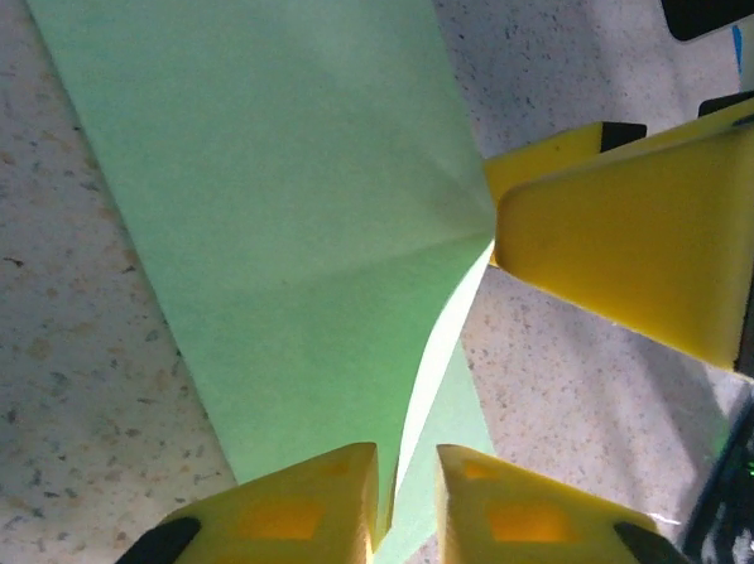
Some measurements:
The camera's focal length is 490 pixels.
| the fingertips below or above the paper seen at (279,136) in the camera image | Below. |
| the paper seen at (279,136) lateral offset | 3.8 cm to the left. |
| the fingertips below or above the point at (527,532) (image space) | Above. |
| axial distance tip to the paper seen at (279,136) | 8.2 cm. |
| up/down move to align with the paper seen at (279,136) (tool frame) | 4.7 cm up. |
